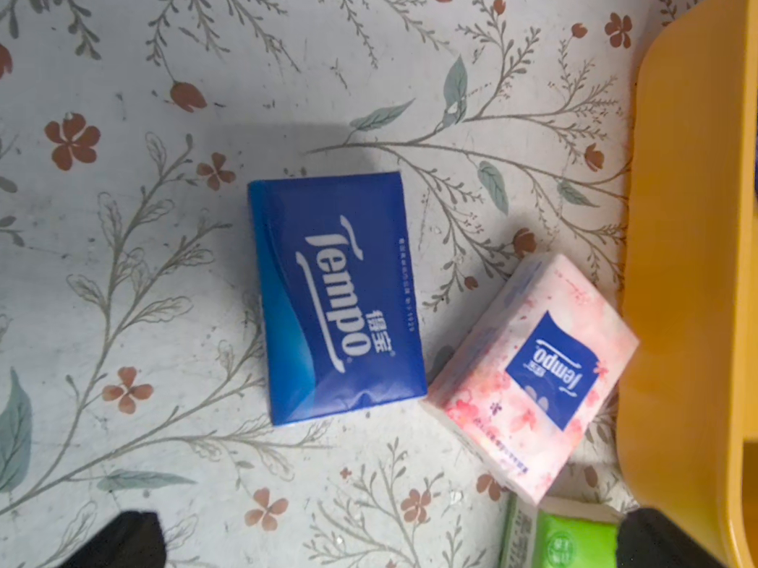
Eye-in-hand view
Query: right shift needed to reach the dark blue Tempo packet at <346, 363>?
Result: No.
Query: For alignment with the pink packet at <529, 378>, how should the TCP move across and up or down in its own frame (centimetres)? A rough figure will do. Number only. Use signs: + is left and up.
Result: [-5, -3]
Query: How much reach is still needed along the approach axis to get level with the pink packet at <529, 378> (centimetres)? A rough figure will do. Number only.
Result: 8
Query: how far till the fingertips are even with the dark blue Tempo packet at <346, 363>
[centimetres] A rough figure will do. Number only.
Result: 6
